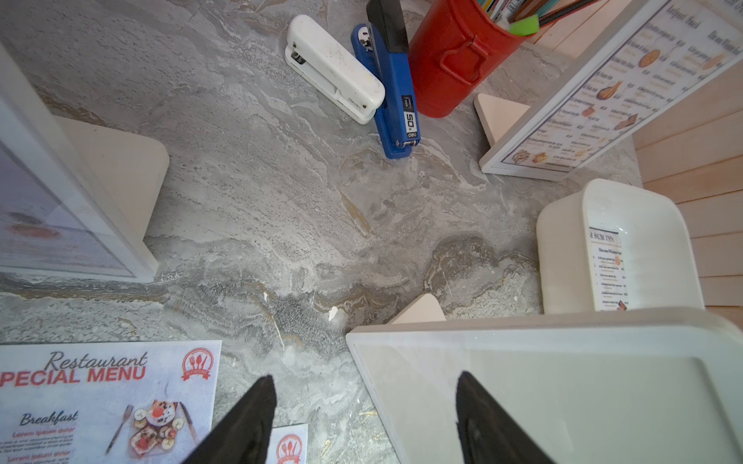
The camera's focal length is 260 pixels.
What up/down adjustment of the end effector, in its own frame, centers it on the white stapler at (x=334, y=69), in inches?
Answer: Up: 4.3in
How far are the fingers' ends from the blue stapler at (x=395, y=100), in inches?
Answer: 9.5in
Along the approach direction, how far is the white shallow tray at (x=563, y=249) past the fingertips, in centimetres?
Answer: 20.4cm
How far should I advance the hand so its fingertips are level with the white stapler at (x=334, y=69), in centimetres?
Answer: 22.0cm
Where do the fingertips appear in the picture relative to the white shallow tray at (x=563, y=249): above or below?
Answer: Below
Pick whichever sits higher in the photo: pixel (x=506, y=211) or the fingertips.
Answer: Pixel (x=506, y=211)
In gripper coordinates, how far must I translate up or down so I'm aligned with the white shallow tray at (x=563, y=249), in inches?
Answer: Down: 2.4in
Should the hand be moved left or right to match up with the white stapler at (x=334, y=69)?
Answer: Left
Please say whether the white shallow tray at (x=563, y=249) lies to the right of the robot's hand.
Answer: Yes
